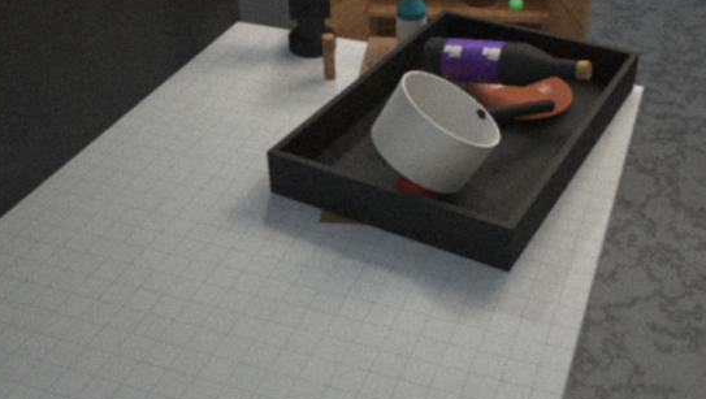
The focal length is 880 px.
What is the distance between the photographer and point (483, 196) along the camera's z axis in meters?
1.350

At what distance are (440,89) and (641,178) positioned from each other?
1653 mm

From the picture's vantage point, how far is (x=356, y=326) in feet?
3.733

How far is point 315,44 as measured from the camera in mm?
1735

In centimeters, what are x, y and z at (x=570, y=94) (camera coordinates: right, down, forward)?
(39.0, -18.9, 156.3)

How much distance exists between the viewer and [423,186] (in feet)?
4.181

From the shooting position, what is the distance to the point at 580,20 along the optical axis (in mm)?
2309

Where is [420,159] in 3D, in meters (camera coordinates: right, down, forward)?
(0.096, -0.057, 1.250)

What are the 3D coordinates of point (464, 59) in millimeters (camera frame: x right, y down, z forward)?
(196, -247, 1538)

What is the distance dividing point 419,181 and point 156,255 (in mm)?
386

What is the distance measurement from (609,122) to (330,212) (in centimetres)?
53.4

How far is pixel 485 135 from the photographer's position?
134.2 cm

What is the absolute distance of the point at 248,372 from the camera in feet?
3.550

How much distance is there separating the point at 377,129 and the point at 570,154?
29.7cm

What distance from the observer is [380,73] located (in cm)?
156.3

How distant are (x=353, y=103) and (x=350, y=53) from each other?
0.291 metres

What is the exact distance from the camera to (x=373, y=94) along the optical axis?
5.134 ft

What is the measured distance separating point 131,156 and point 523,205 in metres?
0.662
